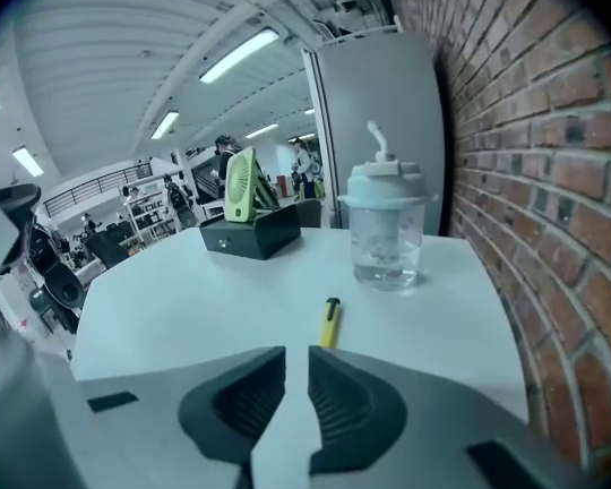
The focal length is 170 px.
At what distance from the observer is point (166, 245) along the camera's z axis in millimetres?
646

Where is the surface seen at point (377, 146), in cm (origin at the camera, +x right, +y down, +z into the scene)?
(31.2, -43.0, 67.7)

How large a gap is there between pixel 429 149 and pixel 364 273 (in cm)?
71.8

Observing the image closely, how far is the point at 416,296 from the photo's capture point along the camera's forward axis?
18.3cm

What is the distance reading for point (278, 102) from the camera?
3.53 metres

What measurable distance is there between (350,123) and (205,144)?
5.80m

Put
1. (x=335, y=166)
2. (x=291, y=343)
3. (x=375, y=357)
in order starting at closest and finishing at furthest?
1. (x=375, y=357)
2. (x=291, y=343)
3. (x=335, y=166)

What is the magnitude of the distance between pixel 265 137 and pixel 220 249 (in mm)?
5369

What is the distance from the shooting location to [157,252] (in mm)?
570

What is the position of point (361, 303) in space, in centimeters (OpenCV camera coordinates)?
(6.6, 6.9, 18.9)

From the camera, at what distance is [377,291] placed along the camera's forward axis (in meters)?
0.20

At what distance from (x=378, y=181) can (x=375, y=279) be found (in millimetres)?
114

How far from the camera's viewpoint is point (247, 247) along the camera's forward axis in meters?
0.34

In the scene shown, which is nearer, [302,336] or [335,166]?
[302,336]

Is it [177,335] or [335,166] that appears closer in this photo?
[177,335]

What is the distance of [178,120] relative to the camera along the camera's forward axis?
114.36 inches

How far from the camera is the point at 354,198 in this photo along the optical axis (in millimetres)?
182

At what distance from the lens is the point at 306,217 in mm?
658

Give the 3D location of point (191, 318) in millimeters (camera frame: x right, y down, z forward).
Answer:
(-159, 101, 198)

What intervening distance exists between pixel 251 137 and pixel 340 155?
201.58 inches

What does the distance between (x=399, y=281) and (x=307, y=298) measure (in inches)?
4.66

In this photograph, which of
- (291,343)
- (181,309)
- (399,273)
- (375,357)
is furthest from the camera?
(181,309)

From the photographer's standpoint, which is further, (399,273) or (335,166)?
(335,166)
